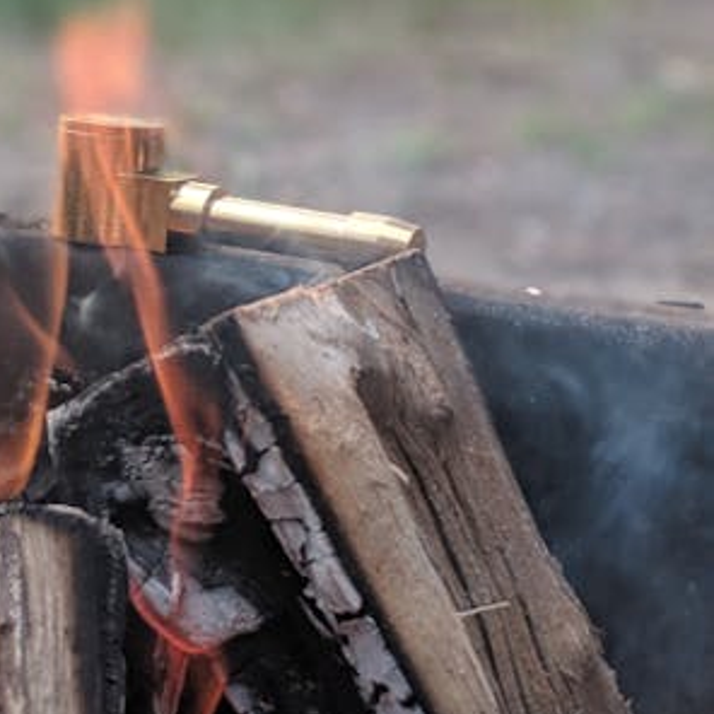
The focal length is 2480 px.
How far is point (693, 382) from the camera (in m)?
0.586
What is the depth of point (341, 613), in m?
0.535
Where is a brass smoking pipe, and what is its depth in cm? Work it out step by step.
Position in the image: (184, 203)
Endpoints: (63, 170), (420, 247)
Size in pixels = sqrt((420 - 63)^2 + (247 - 170)^2) = 365 px
True size ≈ 9.0 cm
Distance = focal length * true size / size in pixels = 2480 * 9.0 / 365 = 61.2 cm
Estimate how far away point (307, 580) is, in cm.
53.9
